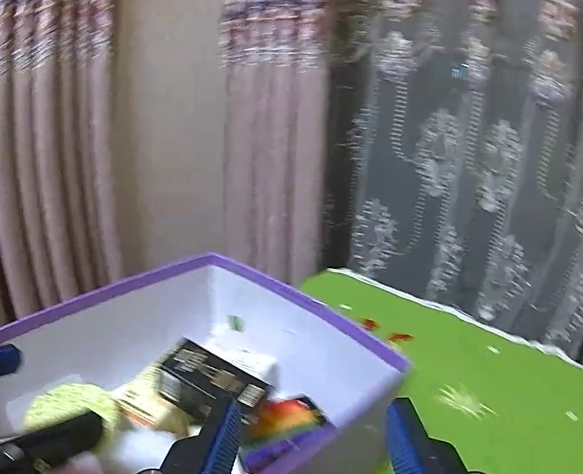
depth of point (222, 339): 41.0 cm.
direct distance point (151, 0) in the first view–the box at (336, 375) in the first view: 83.3 cm.
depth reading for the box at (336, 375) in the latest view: 30.7 cm.
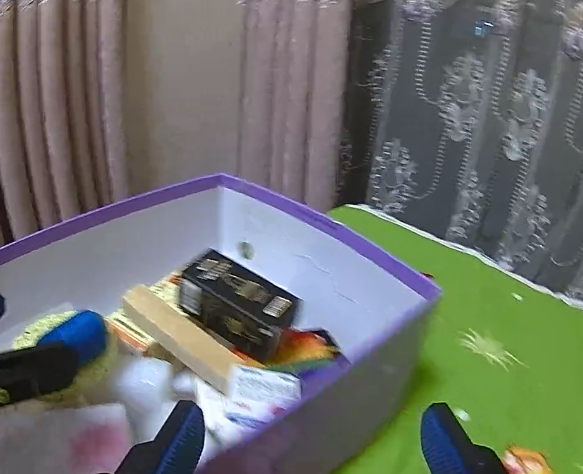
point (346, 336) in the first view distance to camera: 29.7 cm.
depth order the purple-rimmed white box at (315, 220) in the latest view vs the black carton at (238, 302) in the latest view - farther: The purple-rimmed white box.
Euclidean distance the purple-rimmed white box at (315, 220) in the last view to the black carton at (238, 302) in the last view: 8.9 cm.
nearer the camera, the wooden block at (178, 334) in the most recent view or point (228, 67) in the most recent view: The wooden block at (178, 334) in the most recent view.
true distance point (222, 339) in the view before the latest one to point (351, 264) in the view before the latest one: 70.5 cm.
